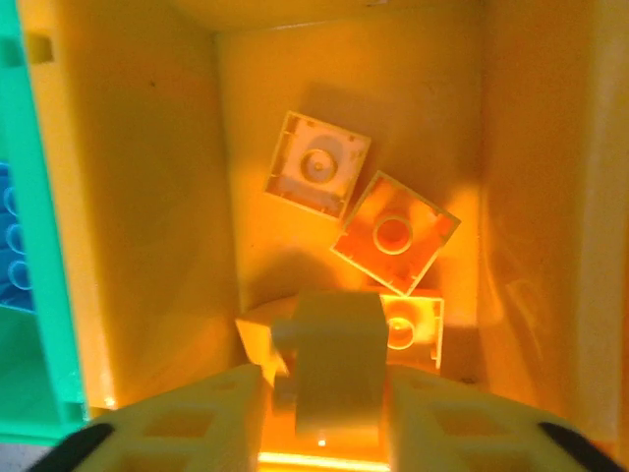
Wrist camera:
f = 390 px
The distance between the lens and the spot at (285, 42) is 5.7 in.
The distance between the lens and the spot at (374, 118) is 5.6 in.
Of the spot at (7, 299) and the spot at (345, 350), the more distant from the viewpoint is the spot at (7, 299).
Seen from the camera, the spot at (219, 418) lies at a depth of 2.6 in.
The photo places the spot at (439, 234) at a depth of 5.0 in.
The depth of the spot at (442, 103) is 5.4 in.
